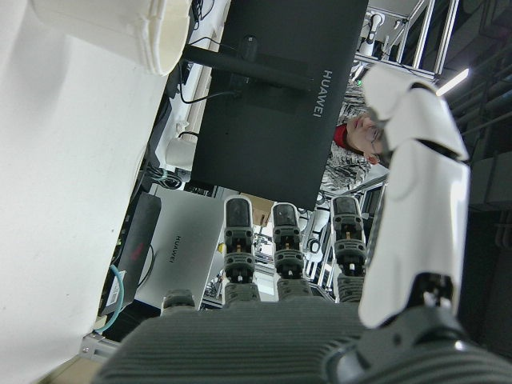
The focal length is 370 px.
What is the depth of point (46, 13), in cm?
32.4
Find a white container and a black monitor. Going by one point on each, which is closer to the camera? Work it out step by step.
White container: at (145, 31), depth: about 30.2 cm
Black monitor: at (266, 136), depth: about 86.9 cm
Comparison: 30.2 < 86.9
Closer to the camera: white container
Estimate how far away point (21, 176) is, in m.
0.364
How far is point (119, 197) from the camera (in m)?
0.606
